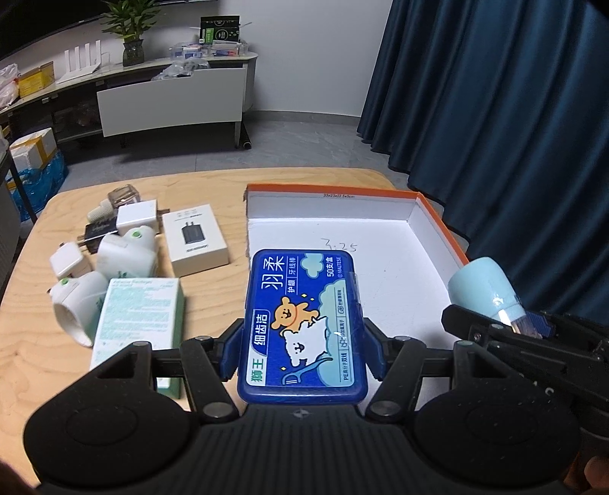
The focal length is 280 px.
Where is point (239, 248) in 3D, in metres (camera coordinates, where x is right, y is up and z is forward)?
(-0.063, 0.012, 0.286)

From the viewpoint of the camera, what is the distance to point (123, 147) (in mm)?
1125

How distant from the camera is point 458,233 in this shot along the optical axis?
100.9cm

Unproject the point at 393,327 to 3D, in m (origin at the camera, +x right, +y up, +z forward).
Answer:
(0.083, -0.061, 0.242)

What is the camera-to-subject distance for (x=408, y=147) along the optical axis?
117.4 centimetres

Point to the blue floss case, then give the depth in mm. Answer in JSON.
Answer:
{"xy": [303, 328], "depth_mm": 118}

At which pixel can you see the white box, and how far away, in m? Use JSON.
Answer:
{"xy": [400, 244], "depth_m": 0.322}

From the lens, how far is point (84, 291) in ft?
0.59

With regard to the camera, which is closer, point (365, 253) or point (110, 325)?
point (110, 325)

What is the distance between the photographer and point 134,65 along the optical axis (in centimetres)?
83.3

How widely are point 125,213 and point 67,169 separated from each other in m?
1.19

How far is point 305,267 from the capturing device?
0.453 feet

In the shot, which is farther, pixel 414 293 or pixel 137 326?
pixel 414 293

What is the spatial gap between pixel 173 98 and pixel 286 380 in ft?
3.59

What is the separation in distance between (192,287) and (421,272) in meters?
0.24

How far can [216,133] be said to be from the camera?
1291 millimetres

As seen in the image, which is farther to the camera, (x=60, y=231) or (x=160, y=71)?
(x=160, y=71)

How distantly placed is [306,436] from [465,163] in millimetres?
1175

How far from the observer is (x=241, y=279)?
0.850 ft
